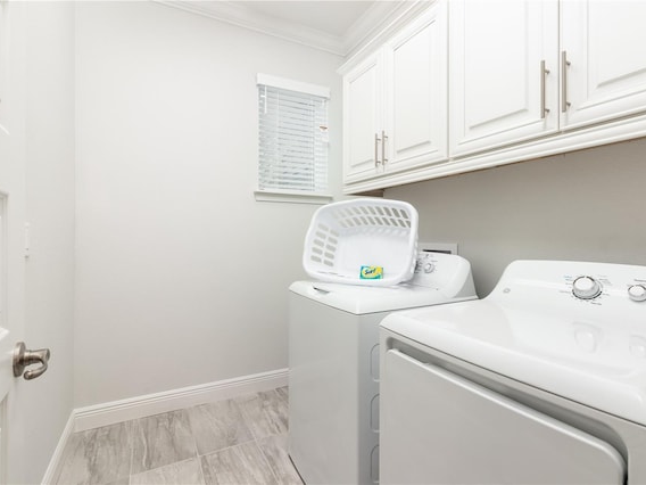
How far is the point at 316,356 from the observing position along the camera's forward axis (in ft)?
4.56

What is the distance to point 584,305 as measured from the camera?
96 cm

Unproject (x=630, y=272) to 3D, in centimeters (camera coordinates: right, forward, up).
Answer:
(89, 93, -9)

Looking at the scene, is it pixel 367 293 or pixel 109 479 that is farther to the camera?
pixel 109 479

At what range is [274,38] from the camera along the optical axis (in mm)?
2509

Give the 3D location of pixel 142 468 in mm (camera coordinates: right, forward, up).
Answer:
(-884, 1701, -1113)

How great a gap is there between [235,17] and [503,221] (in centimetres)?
221

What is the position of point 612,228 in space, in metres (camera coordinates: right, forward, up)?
(1.04, 1.16, 0.05)

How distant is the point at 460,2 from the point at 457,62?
0.23 meters

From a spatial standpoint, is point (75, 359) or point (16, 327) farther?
point (75, 359)

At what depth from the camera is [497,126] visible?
3.95 feet

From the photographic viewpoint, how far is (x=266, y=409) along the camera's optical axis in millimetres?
2242

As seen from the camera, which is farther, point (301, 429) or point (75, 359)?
point (75, 359)

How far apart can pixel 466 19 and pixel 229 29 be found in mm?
1737

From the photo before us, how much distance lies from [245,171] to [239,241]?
0.51 metres

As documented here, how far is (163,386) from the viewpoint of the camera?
87.6 inches

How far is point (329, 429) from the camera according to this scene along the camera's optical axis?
1304mm

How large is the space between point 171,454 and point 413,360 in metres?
1.60

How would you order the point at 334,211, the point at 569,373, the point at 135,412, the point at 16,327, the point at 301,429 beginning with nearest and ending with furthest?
the point at 569,373, the point at 16,327, the point at 301,429, the point at 334,211, the point at 135,412

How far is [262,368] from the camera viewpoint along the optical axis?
2.51 meters

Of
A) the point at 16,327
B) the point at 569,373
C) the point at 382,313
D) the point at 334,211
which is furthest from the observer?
the point at 334,211

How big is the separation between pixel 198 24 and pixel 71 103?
38.1 inches

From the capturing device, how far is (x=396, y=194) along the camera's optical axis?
2.24 metres
